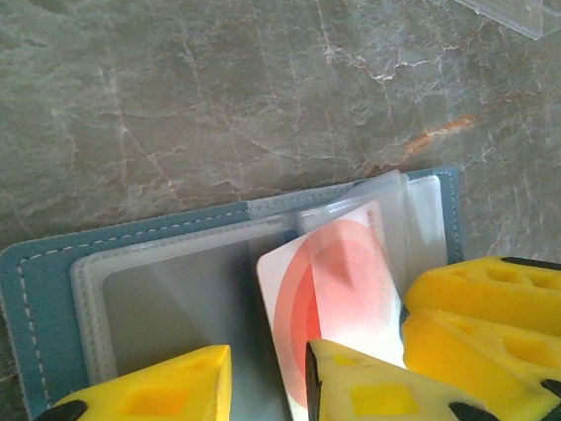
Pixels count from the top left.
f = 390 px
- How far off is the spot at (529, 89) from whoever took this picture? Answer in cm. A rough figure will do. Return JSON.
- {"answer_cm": 22}
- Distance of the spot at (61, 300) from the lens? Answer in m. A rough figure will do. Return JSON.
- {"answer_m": 0.08}
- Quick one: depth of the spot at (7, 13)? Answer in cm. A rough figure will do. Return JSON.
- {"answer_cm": 8}
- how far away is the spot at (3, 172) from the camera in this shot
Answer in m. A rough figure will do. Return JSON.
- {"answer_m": 0.08}
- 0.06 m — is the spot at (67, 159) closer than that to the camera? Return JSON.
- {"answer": false}
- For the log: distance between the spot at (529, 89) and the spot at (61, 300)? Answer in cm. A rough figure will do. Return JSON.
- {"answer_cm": 24}
